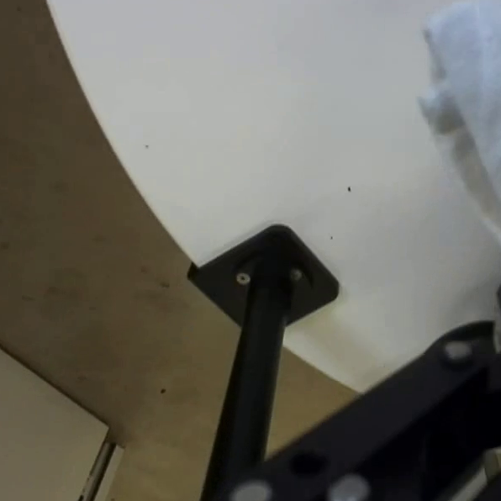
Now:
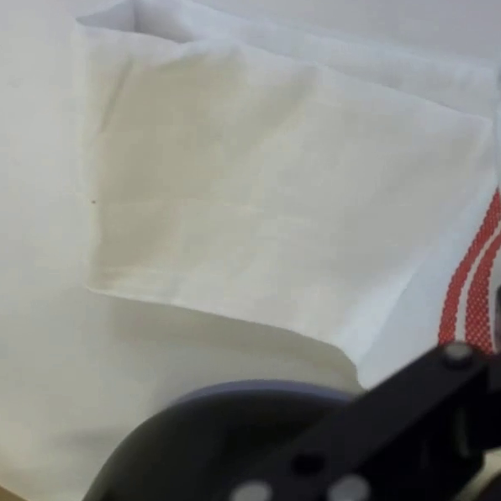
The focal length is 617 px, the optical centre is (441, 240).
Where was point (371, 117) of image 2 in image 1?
out of view
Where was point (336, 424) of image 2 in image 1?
on the gripper
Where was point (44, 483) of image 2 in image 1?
hidden
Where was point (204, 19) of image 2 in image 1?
out of view
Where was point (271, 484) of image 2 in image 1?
on the gripper
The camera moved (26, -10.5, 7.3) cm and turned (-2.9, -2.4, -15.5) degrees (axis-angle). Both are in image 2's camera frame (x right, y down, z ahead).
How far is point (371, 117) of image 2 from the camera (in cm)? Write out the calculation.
Same point in image 1: out of view, so can't triangulate
Estimated depth ≈ 26.0 cm
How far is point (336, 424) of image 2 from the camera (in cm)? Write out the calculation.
Same point in image 1: it moves with the camera, so can't triangulate
Estimated depth ≈ 10.0 cm
